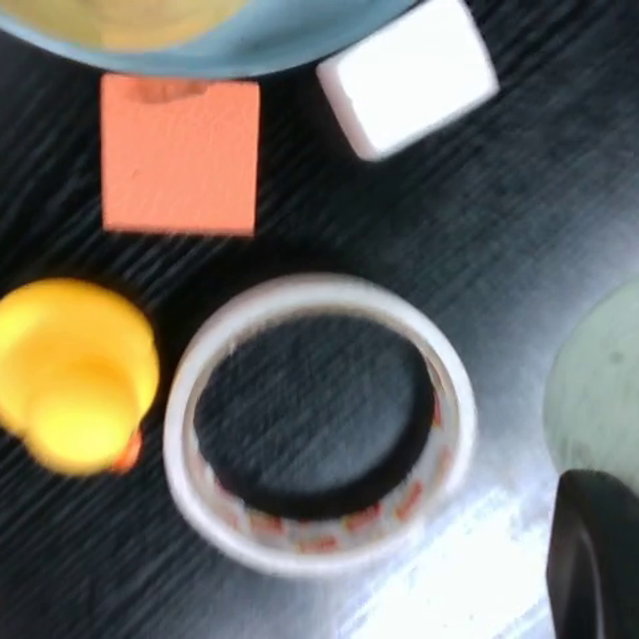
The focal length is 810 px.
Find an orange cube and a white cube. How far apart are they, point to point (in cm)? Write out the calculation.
Orange cube: pixel (180, 153), depth ≈ 22.0 cm
White cube: pixel (410, 73), depth ≈ 22.7 cm
Difference across the image ≈ 6.8 cm
Depth difference = 22.7 − 22.0 = 0.7 cm
Distance = √(difference across the image² + depth difference²) = √(6.8² + 0.7²) = 6.8 cm
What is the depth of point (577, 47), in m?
0.26
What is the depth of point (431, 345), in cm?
24.9
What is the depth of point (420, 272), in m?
0.26
